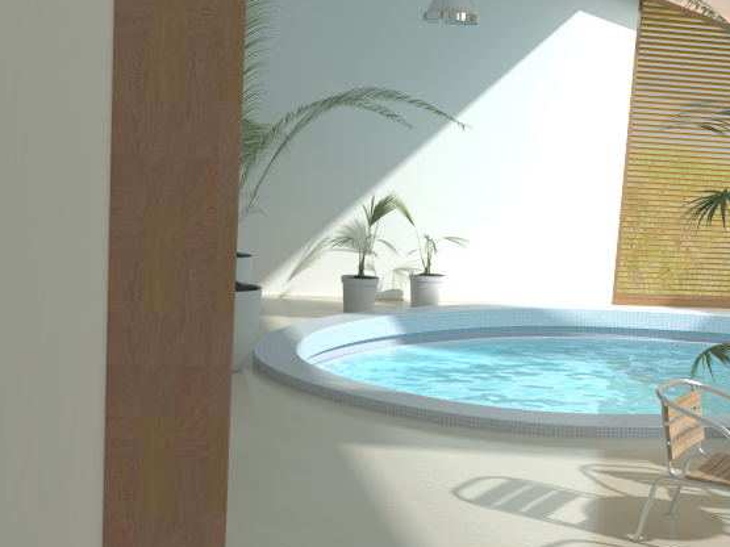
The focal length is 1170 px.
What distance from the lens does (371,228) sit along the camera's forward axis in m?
13.4

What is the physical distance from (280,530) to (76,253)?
13.8 ft

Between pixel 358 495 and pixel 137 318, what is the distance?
337 cm

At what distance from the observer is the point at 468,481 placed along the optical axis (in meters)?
6.32

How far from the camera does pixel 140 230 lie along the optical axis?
2.79 metres

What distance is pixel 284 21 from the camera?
1299 centimetres

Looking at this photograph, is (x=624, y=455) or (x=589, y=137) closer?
(x=624, y=455)

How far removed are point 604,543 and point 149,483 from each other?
3139 millimetres

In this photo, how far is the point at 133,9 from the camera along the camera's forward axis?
107 inches

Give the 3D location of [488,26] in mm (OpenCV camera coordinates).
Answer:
(1411, -2803, 13411)

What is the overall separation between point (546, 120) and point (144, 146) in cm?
1132

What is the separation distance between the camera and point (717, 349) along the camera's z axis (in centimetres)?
669

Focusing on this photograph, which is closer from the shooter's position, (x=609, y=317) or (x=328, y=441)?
(x=328, y=441)

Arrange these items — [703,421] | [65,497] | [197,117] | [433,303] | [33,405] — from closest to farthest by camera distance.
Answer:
[33,405] → [65,497] → [197,117] → [703,421] → [433,303]

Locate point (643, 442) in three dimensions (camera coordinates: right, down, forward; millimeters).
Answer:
(1797, 1089, 7428)

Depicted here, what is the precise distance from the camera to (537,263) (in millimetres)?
13864

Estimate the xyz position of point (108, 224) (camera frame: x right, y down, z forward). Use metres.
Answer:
(-0.58, -0.11, 2.69)

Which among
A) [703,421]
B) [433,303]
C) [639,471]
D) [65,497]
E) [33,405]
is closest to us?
[33,405]

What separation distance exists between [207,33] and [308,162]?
34.4 ft

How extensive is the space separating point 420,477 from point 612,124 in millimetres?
8434

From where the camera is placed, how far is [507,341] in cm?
1272

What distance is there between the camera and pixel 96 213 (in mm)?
1918

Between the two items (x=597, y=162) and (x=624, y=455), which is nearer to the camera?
(x=624, y=455)
